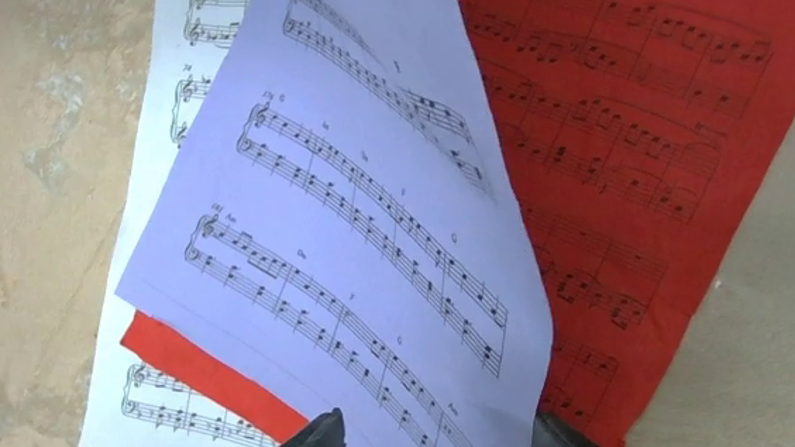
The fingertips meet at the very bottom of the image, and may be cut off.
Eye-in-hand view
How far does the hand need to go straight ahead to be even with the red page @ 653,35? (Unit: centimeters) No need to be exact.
12 centimeters
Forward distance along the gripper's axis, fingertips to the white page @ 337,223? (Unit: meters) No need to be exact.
0.11 meters
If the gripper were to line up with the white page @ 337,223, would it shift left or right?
left
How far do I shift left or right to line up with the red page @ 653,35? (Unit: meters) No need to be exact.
0.07 meters right
